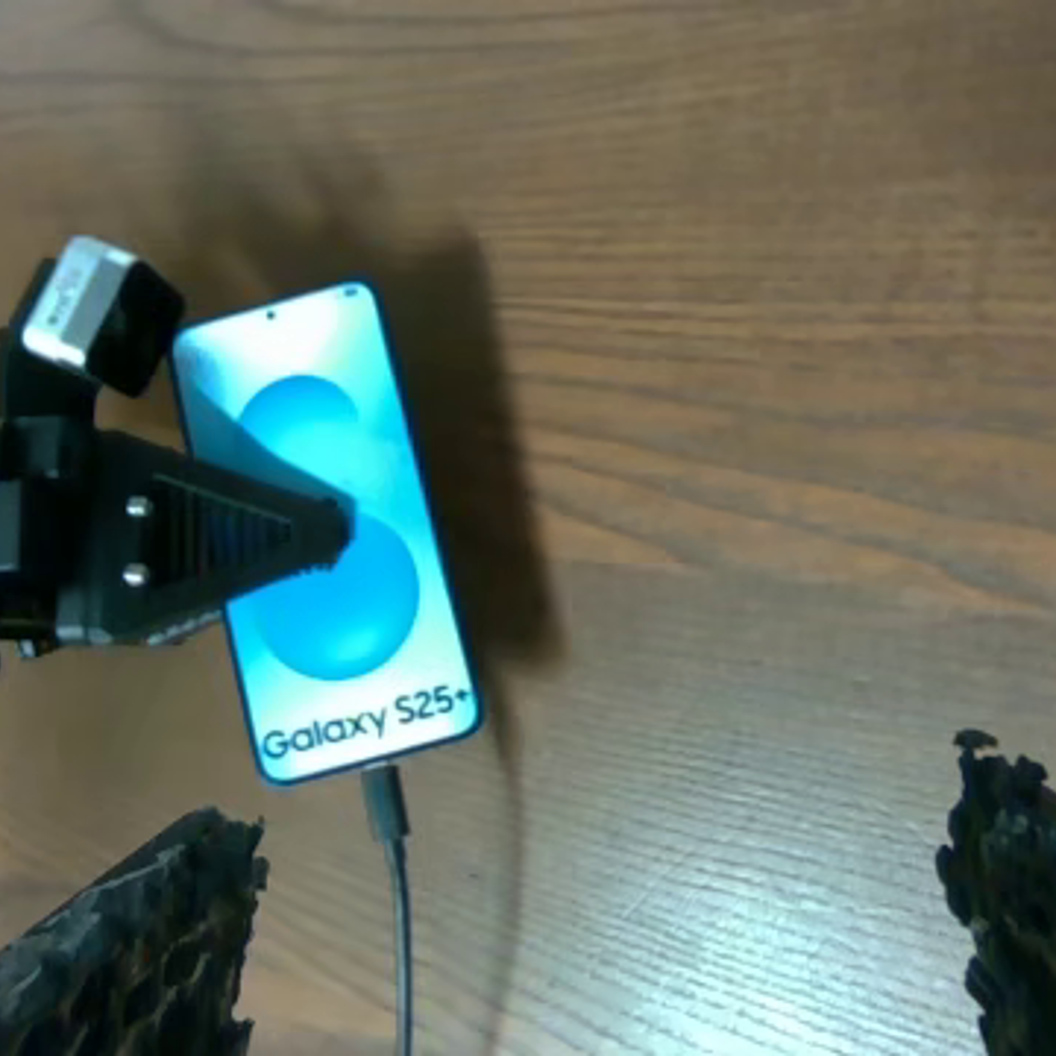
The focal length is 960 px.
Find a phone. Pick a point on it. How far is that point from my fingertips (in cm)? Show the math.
Where the fingertips would meet: at (561, 873), depth ≈ 9.5 cm
Phone: at (359, 693), depth ≈ 29.5 cm
Ahead = object depth − fingertip depth = 29.5 − 9.5 = 20.0 cm
Right of the fingertips ≈ -6.3 cm
Down from the fingertips ≈ 1.8 cm
Total distance = √(ahead² + right² + down²) = √(20.0² + (-6.3)² + 1.8²) = 21.0 cm
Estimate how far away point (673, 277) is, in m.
0.324
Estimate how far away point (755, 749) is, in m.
0.296
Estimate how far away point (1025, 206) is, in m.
0.274
